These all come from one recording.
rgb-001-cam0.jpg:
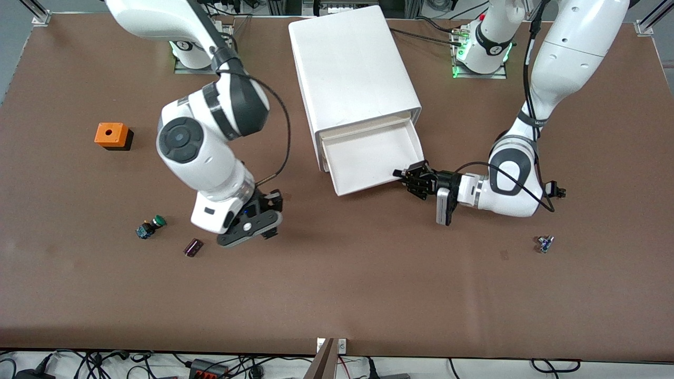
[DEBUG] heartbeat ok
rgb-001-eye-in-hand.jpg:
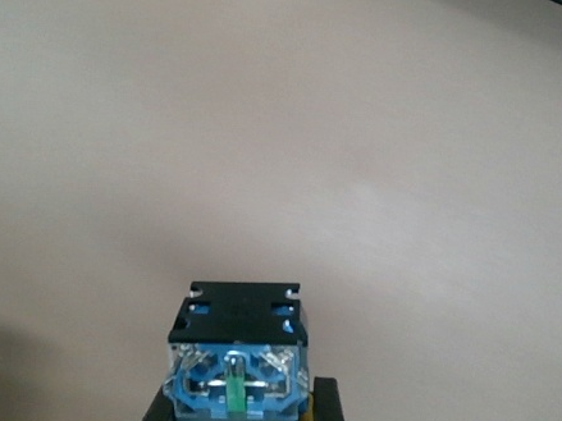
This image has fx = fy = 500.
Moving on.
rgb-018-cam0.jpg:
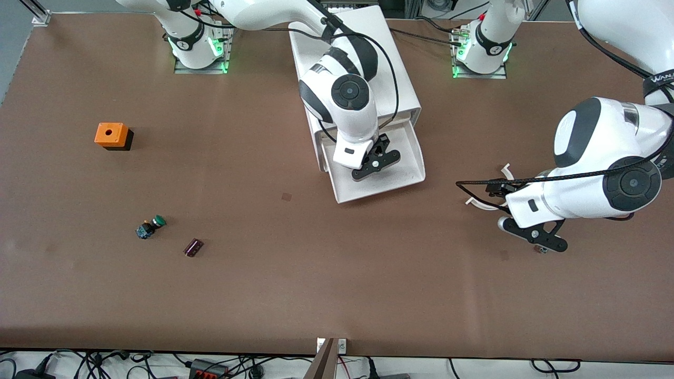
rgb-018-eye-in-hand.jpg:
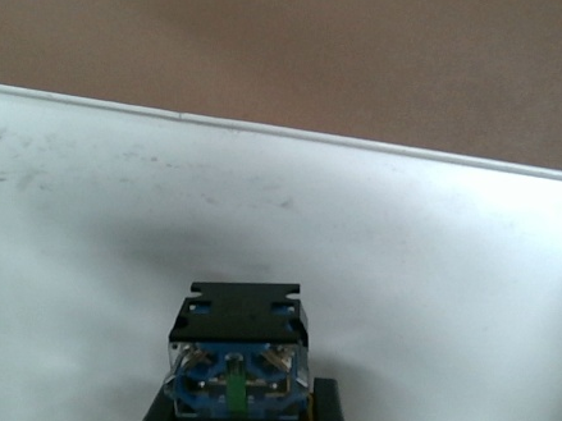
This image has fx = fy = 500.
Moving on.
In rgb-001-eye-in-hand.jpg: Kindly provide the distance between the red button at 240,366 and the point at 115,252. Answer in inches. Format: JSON {"answer_in": 13}
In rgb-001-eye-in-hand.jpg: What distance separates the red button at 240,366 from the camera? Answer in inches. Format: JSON {"answer_in": 5}
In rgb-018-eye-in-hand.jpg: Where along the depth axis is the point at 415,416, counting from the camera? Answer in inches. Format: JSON {"answer_in": 7}
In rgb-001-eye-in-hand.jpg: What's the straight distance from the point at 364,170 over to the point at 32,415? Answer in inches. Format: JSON {"answer_in": 14}
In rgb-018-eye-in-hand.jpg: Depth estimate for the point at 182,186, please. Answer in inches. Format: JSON {"answer_in": 8}
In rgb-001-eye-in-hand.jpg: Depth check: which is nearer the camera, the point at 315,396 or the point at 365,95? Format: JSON {"answer": "point at 315,396"}
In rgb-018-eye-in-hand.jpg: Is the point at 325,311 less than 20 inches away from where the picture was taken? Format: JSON {"answer": true}
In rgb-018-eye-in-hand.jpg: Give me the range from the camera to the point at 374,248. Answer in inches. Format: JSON {"answer_in": 7}
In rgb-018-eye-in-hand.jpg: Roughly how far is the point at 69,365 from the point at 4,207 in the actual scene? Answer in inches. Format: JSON {"answer_in": 3}
